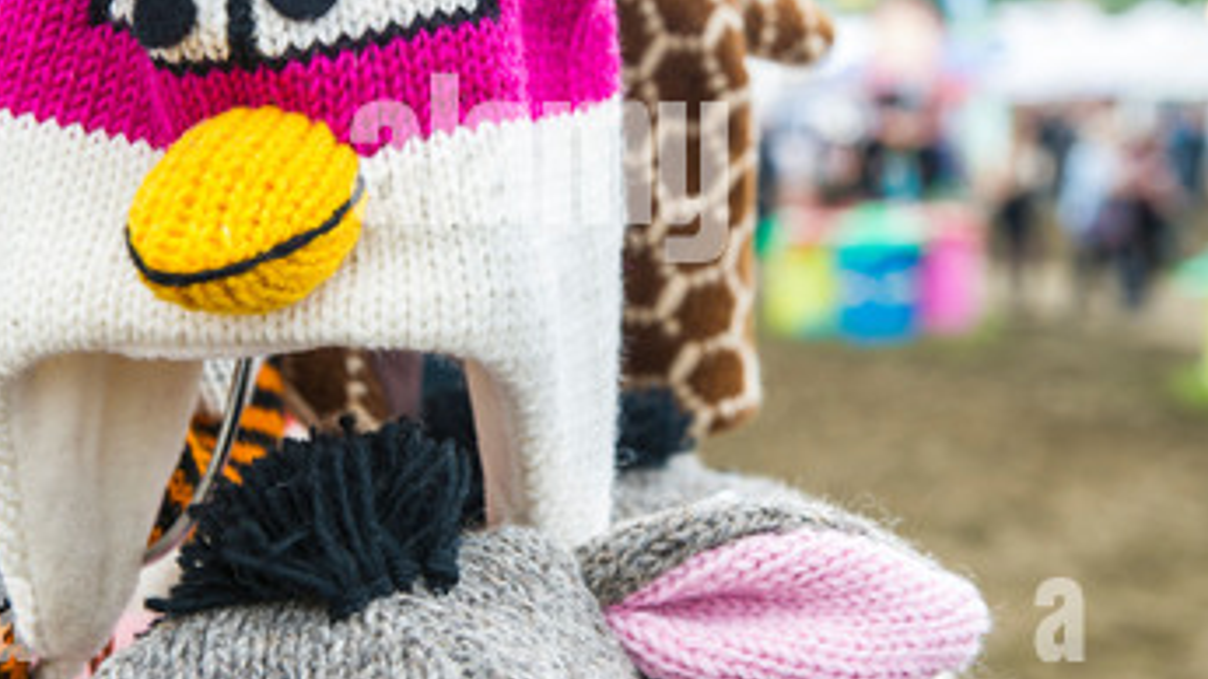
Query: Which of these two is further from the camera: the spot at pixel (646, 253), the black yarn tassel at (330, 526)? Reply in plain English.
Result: Of the spot at pixel (646, 253) and the black yarn tassel at (330, 526), the one sitting further away is the spot at pixel (646, 253).
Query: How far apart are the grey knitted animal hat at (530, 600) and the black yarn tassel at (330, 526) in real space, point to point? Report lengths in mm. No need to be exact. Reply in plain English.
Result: The Euclidean distance from the grey knitted animal hat at (530, 600) to the black yarn tassel at (330, 526) measures 75 millimeters.
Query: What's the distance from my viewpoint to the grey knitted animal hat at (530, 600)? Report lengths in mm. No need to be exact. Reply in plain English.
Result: The grey knitted animal hat at (530, 600) is at a depth of 799 millimeters.
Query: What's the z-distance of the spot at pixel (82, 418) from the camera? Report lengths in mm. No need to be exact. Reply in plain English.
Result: The distance between the lens and the spot at pixel (82, 418) is 889 millimeters.
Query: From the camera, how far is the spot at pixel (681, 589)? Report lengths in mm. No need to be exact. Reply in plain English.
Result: Along the camera's viewing axis, the spot at pixel (681, 589) is 828 millimeters out.
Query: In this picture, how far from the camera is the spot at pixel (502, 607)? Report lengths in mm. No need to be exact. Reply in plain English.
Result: Relative to the camera, the spot at pixel (502, 607) sits at a depth of 786 millimeters.
